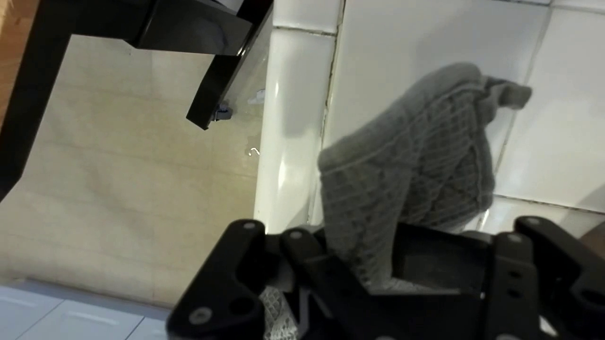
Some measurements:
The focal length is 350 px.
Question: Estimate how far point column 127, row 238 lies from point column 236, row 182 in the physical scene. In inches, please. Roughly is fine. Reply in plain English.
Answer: distance from point column 236, row 182 to point column 127, row 238 is roughly 22 in

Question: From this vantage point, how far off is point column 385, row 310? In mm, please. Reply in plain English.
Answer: The camera sees point column 385, row 310 at a depth of 86 mm.

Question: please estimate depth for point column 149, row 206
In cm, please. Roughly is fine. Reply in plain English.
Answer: Looking through the camera, point column 149, row 206 is about 139 cm away.

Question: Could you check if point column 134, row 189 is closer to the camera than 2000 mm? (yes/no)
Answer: yes

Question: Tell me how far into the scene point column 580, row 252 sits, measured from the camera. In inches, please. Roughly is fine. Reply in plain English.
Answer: Point column 580, row 252 sits 4 in from the camera.

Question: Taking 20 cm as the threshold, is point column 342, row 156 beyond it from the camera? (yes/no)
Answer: no

